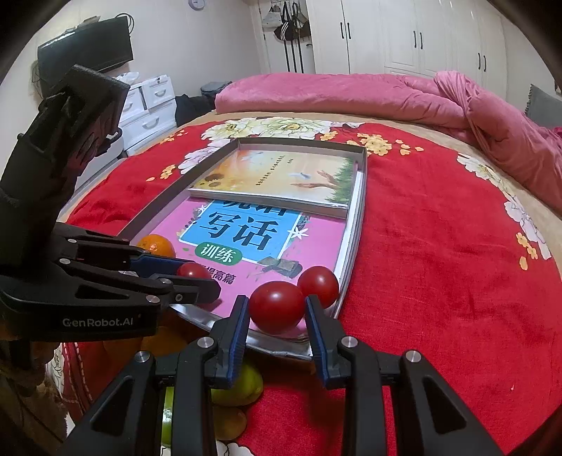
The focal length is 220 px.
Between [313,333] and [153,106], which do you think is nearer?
[313,333]

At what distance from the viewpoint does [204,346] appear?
0.075 meters

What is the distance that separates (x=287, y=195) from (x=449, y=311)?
19.7cm

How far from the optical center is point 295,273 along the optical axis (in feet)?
0.569

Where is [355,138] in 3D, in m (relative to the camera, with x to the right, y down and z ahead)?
(0.148, -0.206, 0.358)

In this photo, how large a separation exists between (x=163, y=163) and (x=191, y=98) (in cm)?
148.0

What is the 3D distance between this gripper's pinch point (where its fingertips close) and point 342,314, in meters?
0.047

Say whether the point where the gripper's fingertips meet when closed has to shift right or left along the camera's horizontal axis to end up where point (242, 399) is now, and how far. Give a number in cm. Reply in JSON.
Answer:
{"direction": "left", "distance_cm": 2.2}

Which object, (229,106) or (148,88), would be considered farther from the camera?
(148,88)

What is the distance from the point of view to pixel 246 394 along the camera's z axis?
0.100 metres

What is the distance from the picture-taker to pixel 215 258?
0.629 ft

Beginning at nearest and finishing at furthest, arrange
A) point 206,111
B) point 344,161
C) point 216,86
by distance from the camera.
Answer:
point 344,161, point 206,111, point 216,86

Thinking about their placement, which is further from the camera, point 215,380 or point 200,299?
point 200,299

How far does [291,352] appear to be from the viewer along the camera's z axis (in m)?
0.109

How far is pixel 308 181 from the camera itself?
254 millimetres

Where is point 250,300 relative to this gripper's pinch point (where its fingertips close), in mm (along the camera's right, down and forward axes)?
(-17, -5, -10)

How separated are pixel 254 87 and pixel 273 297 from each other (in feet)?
2.758

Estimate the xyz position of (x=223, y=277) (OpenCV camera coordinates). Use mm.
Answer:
(-47, 27, 175)

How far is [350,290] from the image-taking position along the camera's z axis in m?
0.155

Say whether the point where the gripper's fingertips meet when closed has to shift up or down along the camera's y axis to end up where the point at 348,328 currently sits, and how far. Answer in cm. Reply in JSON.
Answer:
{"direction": "down", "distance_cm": 2.0}

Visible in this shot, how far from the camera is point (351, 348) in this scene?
7.4 centimetres

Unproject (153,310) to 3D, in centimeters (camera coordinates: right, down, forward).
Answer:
(-5.5, 2.8, 7.9)

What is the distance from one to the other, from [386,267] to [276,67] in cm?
357.9

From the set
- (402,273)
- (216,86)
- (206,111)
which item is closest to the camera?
(402,273)

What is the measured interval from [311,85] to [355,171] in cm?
55.5

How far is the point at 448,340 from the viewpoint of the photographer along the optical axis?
11.1 centimetres

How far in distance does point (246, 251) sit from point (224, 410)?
134 millimetres
